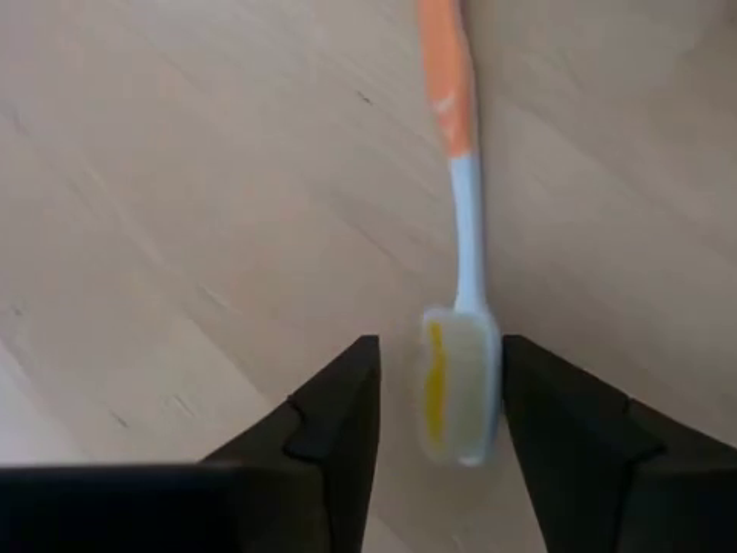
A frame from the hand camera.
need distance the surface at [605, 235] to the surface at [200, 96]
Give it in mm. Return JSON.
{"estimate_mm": 105}
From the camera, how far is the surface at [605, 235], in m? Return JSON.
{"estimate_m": 0.101}
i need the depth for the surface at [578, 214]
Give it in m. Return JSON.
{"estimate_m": 0.102}
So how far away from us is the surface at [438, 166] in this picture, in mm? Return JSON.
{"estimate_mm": 112}
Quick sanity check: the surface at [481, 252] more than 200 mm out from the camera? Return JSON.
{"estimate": false}
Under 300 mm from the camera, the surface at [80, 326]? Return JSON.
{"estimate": true}
